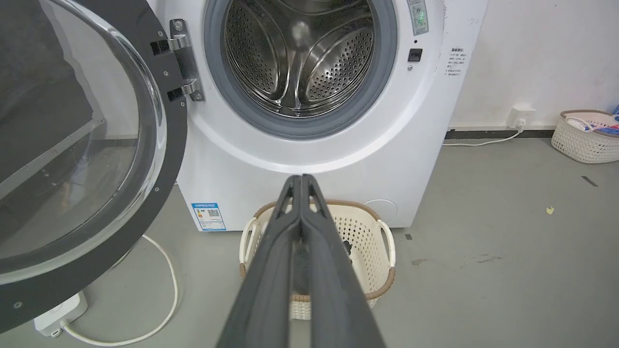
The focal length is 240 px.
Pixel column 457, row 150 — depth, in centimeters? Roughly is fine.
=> Roughly 103 cm.
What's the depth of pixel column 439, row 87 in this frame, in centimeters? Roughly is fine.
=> Roughly 43 cm.
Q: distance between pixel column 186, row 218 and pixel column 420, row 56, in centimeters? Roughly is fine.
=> Roughly 77 cm.
